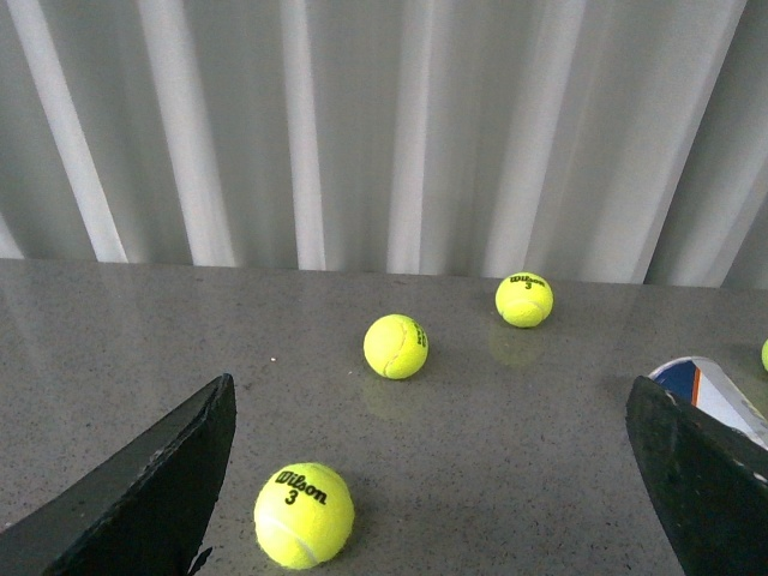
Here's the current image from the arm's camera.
Operator: How far is the fingertip position from the yellow ball at (x=303, y=510)? Tell me briefly.
Robot: My estimate: 24.8 centimeters.
